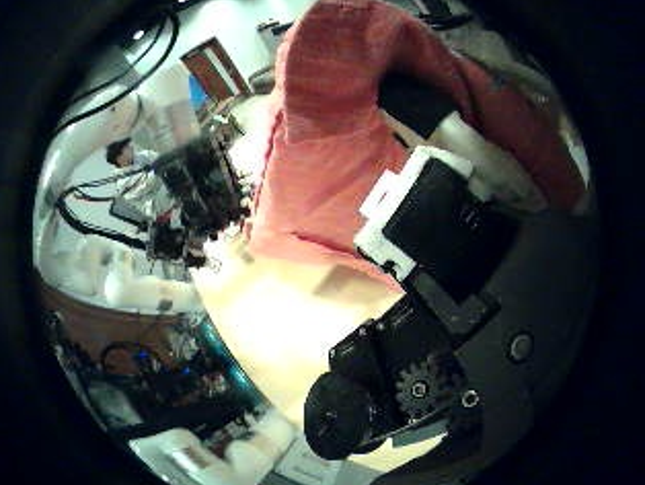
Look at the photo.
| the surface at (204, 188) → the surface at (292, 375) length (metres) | 0.381 |
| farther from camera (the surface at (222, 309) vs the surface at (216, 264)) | surface at (222, 309) |
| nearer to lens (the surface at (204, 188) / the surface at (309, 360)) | surface at (204, 188) |
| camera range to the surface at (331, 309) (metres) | 0.291 |
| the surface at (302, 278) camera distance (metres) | 0.323 |
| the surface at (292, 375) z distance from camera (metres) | 0.260 |
